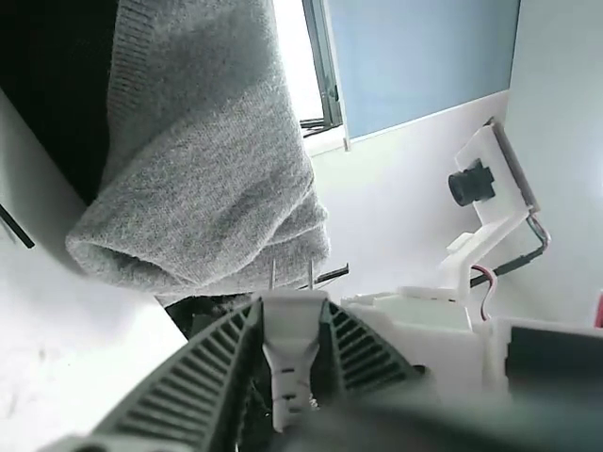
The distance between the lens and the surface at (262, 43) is 356 mm.
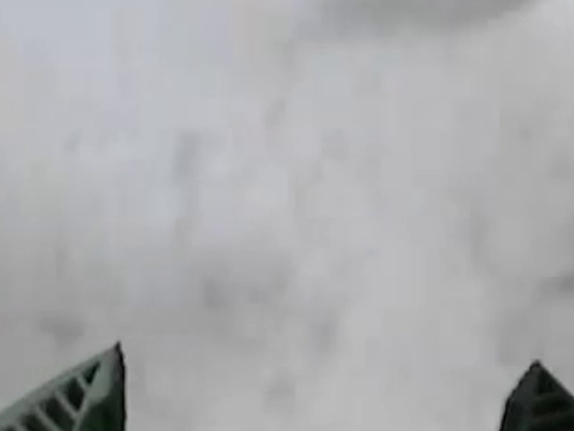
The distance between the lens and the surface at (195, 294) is 190 mm.
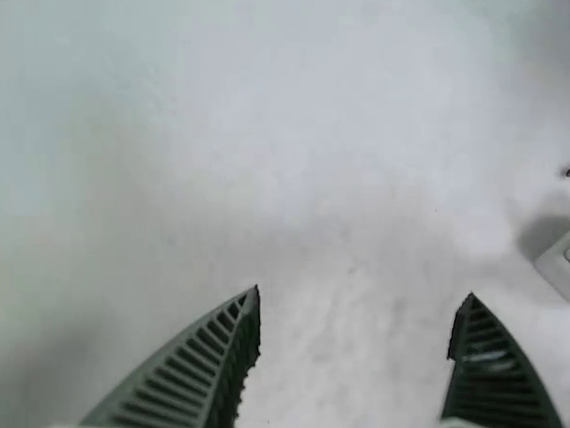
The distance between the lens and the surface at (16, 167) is 224 mm.
